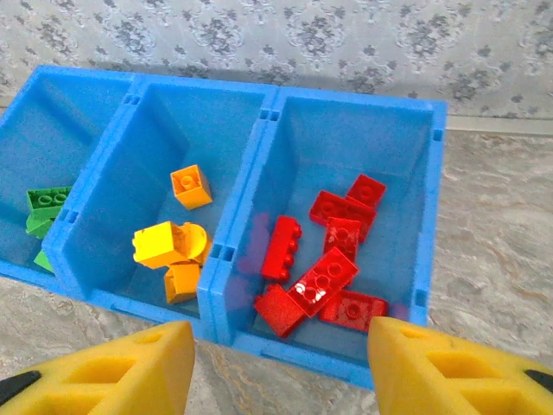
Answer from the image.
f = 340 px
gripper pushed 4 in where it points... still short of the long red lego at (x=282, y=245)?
Yes.

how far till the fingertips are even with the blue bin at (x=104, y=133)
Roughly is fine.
Something like 27 cm.

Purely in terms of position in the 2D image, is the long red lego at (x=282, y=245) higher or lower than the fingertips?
In the 2D image, the long red lego at (x=282, y=245) appears higher than the fingertips.

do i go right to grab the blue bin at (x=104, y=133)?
No.

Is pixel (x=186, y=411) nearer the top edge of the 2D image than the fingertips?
No.

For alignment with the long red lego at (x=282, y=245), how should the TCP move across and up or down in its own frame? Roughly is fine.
It's 1 cm right and 11 cm down.

